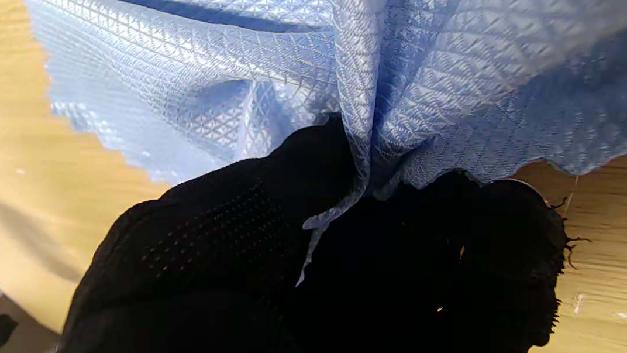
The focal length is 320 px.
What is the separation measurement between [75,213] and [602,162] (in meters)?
0.303

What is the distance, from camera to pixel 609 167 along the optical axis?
88 millimetres

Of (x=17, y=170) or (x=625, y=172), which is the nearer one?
(x=625, y=172)

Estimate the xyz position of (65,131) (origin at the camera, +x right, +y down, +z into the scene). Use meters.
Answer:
(-0.141, -0.025, 0.171)

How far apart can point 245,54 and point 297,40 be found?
0.018m

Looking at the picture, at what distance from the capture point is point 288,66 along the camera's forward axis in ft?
0.328

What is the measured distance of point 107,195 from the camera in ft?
0.648

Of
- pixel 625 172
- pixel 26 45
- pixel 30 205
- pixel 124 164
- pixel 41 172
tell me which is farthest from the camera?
pixel 30 205

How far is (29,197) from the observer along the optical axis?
0.826 ft

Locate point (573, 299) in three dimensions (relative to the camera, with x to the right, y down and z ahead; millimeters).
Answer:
(88, 42, 114)

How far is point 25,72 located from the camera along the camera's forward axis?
15.2 cm

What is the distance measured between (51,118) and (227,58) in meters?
0.136

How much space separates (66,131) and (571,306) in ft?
0.805

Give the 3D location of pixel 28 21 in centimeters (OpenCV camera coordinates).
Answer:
(-12.3, -6.7, 12.8)

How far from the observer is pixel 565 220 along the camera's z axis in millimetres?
100

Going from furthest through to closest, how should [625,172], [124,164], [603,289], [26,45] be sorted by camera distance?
[124,164] → [26,45] → [603,289] → [625,172]

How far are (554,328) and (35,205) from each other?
356 millimetres

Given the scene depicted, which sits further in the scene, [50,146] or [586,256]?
[50,146]

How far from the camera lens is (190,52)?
0.350ft

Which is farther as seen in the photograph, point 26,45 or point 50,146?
point 50,146

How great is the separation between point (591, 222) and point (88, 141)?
220 millimetres

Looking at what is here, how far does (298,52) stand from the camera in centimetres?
9.8

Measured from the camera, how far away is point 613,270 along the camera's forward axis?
10.2 cm
